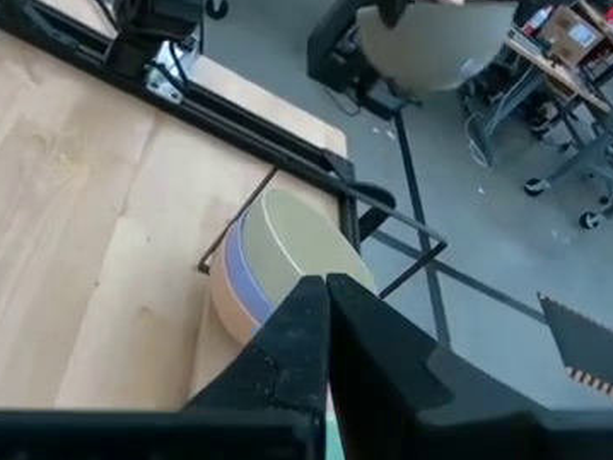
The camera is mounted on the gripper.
Where along the depth axis is pixel (186, 103), counting from the camera in m?
0.75 m

Which has the lower depth value, pixel (354, 53) or pixel (478, 347)?
Pixel (478, 347)

Determine whether pixel (494, 79) or pixel (552, 320) is closer to the camera.
Pixel (552, 320)

What's the length of the vector from pixel (552, 320) to pixel (186, 103) in m?
2.56 m

